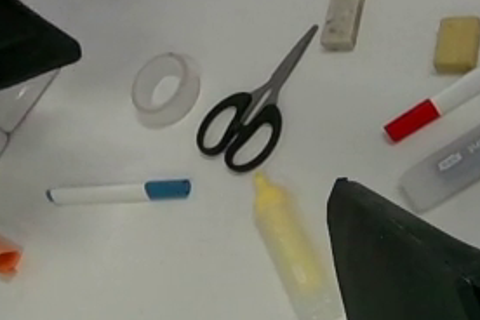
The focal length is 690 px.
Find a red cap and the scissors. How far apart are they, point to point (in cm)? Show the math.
Red cap: pixel (423, 113), depth ≈ 38.6 cm
Scissors: pixel (253, 110), depth ≈ 45.9 cm
Difference in the image plane ≈ 8.6 cm
Depth difference = 45.9 − 38.6 = 7.3 cm
Straight-line distance = √(difference in the image plane² + depth difference²) = √(8.6² + 7.3²) = 11.3 cm
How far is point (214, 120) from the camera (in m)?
0.474
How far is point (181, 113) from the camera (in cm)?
49.4
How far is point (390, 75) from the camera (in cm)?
41.8
